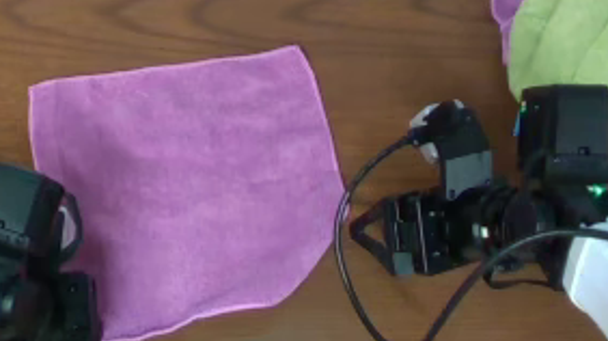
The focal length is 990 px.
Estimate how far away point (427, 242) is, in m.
0.766
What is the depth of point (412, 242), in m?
0.786
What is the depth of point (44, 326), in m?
0.776
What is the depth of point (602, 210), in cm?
60.7
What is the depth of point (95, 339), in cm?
80.7
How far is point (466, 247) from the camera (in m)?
0.762
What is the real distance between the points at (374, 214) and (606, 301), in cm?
26.1
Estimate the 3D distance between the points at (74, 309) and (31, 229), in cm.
10.8
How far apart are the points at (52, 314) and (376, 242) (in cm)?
27.6
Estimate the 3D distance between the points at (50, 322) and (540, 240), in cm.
37.0
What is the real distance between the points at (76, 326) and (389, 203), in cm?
27.0
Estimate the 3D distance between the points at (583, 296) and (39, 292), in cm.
39.0
